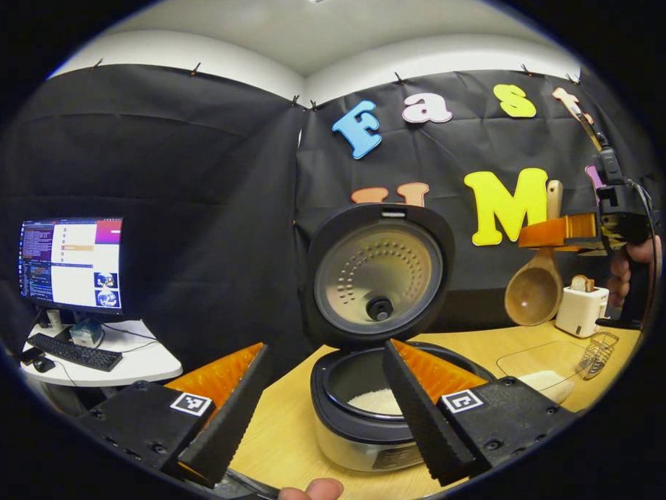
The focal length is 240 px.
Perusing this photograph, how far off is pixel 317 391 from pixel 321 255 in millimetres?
189

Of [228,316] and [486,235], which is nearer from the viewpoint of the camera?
[486,235]

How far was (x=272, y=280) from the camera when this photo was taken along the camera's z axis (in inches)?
36.00

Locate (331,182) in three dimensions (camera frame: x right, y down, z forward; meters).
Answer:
(-0.005, -0.326, 0.940)

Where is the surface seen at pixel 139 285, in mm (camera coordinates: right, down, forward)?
(-661, 139, 569)

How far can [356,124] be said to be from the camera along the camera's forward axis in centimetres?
87.6

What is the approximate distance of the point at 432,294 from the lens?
0.320 m

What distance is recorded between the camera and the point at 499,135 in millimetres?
557

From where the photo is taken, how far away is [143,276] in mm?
582

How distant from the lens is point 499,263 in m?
0.594

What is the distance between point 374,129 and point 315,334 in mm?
916

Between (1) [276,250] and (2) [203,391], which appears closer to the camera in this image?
(2) [203,391]

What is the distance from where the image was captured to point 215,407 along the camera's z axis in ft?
0.206

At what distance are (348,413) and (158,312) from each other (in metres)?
0.766

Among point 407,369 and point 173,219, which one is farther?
point 173,219

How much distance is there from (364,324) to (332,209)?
0.673 metres

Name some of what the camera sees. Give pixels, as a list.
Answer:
- rice cooker [367, 428]
- monitor [71, 265]
- white toaster [581, 308]
- wire holder [595, 353]
- wooden spoon [533, 296]

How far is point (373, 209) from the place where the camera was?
0.253m
